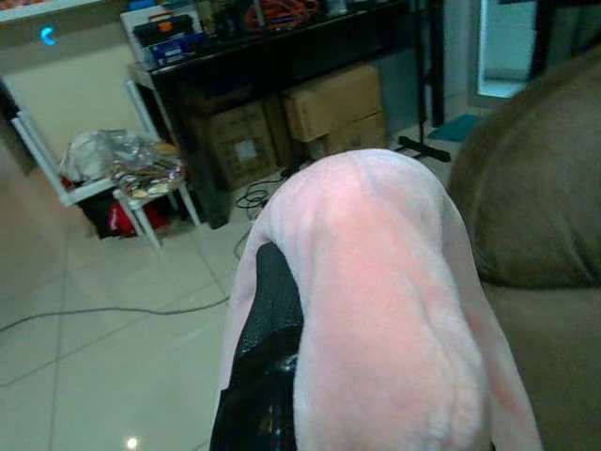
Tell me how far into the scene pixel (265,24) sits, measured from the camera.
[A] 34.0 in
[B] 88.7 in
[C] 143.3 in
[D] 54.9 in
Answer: D
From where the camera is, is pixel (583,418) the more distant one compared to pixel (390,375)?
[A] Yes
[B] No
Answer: A
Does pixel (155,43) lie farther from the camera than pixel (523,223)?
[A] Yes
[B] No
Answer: A
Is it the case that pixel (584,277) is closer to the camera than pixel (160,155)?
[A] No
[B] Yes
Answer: B
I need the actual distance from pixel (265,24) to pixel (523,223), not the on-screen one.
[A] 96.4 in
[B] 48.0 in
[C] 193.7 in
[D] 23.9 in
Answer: B
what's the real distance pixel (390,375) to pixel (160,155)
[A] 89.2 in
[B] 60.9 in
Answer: B
